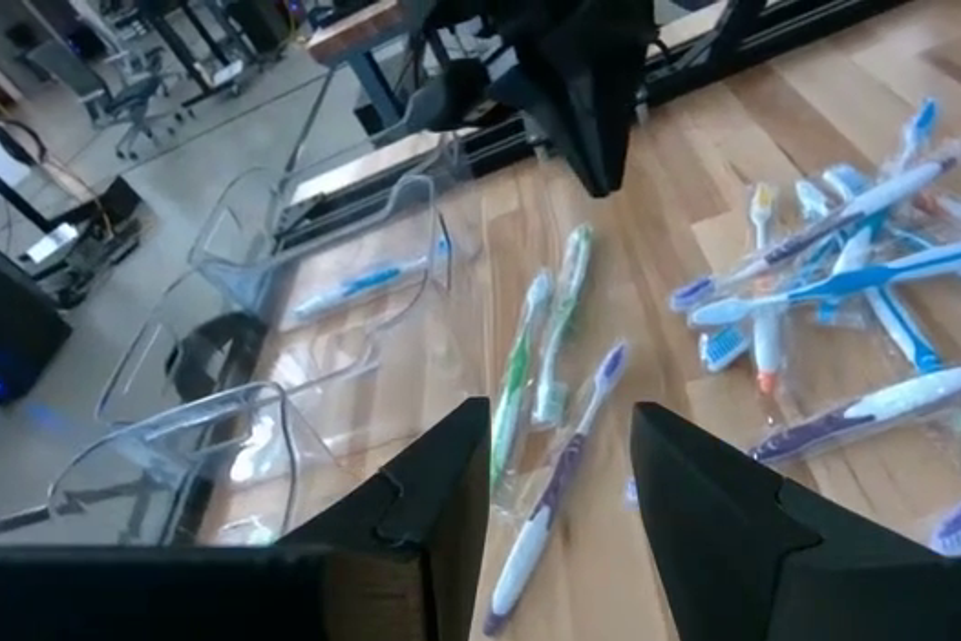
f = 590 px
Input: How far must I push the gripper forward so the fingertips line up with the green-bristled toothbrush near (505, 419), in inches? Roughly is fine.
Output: 10
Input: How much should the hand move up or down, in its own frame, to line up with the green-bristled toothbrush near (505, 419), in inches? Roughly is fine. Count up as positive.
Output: -5
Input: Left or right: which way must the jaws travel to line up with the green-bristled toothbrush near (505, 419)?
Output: left
